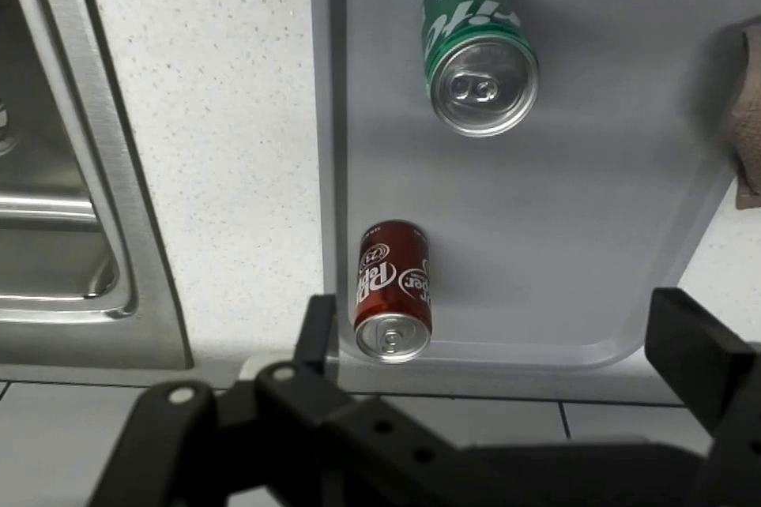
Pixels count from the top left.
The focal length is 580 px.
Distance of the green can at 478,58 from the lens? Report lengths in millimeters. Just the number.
277
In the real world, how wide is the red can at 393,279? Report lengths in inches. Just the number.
2.1
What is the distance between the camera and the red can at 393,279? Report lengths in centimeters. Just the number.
41.8
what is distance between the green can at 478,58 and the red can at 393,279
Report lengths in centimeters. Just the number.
18.5
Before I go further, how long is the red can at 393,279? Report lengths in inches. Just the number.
4.5
